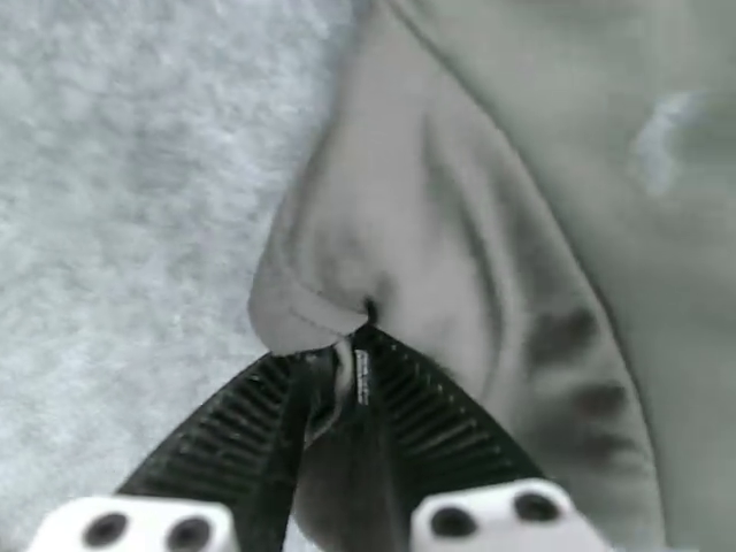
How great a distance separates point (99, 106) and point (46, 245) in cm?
3.9

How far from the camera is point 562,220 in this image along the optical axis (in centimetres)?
10.4

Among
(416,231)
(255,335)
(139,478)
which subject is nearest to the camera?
(139,478)

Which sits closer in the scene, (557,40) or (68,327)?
(557,40)

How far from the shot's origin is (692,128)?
0.092 meters

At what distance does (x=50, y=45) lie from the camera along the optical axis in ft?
0.326

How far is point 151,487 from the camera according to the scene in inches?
3.25

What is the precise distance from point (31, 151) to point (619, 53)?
116 millimetres

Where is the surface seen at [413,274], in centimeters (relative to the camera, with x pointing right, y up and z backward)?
(1.1, -0.1, -11.1)

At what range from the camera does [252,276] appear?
119mm

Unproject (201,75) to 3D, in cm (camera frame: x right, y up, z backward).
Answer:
(-3.0, 3.7, -9.9)

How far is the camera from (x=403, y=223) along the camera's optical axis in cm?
10.6

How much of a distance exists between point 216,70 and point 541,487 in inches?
3.57

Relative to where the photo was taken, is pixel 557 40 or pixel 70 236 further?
pixel 70 236

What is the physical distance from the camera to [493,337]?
4.60 inches

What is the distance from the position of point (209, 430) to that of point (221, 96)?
0.063 metres

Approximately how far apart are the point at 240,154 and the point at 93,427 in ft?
0.328

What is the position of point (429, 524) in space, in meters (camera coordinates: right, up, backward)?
(0.010, -0.036, -0.074)

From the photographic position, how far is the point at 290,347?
0.120m

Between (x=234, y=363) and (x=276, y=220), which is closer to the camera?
(x=276, y=220)

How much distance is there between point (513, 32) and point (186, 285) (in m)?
0.087

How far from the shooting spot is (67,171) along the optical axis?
0.369 feet

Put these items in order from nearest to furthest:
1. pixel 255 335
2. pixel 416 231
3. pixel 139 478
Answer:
1. pixel 139 478
2. pixel 416 231
3. pixel 255 335
